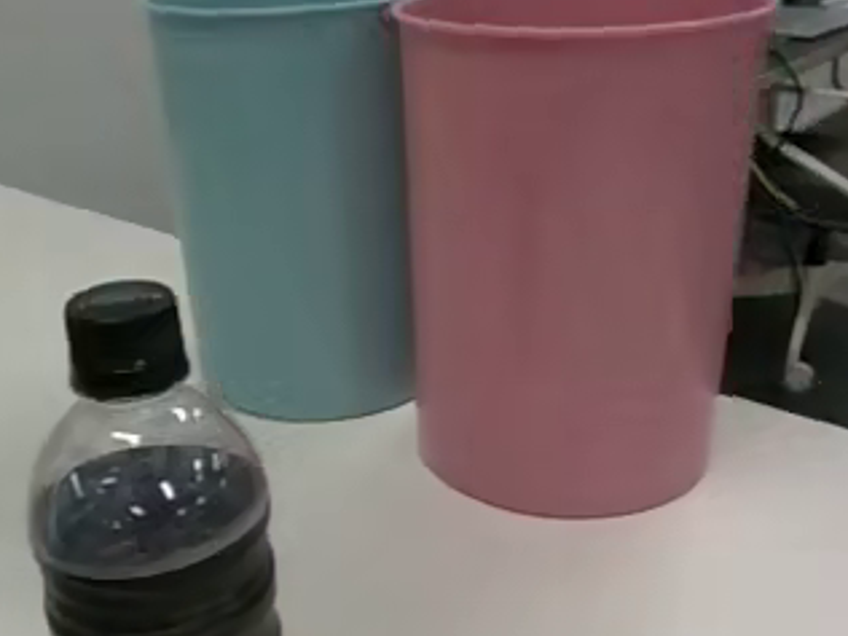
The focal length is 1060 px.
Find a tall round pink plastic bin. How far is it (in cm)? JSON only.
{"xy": [575, 199], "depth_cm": 42.1}
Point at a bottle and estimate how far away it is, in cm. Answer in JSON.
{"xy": [146, 527], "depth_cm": 27.3}
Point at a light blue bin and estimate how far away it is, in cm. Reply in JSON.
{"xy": [285, 127], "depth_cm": 51.0}
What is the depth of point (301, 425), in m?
0.587
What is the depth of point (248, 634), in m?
0.301
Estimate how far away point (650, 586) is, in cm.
44.6
